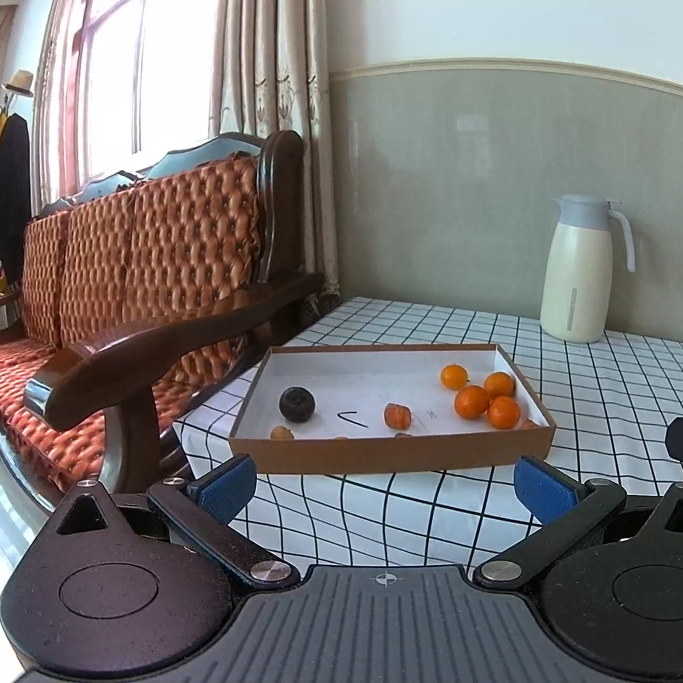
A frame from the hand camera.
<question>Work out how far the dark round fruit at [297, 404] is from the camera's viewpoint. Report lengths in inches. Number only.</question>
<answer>17.8</answer>
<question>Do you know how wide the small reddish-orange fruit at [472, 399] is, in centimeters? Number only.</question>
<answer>4.3</answer>
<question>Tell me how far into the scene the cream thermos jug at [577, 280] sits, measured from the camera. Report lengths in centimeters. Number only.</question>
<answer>63.9</answer>
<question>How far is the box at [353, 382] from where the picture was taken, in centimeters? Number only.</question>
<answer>54.7</answer>
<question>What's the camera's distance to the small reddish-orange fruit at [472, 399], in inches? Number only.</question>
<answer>17.7</answer>
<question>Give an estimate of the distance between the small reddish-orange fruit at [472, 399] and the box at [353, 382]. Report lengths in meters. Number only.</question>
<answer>0.177</answer>
